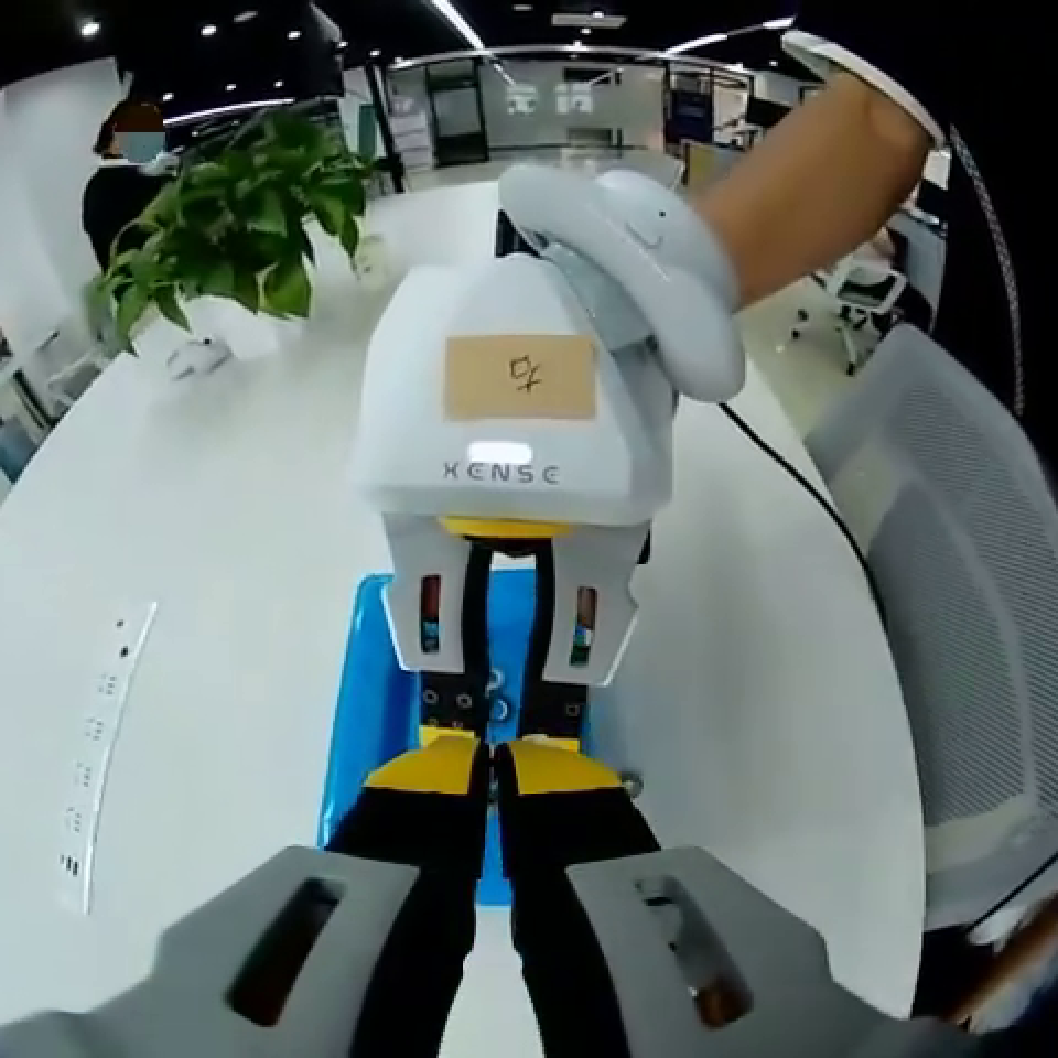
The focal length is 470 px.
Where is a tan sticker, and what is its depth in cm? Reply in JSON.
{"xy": [503, 375], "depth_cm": 7.5}
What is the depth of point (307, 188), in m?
0.398
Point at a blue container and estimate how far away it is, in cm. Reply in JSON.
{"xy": [380, 695], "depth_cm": 24.7}
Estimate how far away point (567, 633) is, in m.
0.146
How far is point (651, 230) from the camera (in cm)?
6.5
